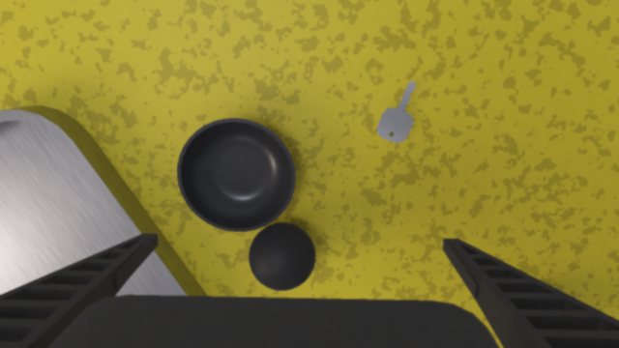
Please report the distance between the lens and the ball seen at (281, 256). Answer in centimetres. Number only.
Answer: 33.1
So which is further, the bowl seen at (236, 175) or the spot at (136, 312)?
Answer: bowl seen at (236, 175)
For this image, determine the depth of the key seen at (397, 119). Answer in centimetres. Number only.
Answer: 35.0
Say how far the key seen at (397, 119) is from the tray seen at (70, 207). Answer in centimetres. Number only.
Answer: 28.5
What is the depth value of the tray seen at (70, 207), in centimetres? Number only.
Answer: 37.5
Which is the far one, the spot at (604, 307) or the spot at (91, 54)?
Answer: spot at (604, 307)
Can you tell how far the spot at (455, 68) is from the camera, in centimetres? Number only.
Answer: 34.1
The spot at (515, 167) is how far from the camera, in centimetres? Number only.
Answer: 36.2
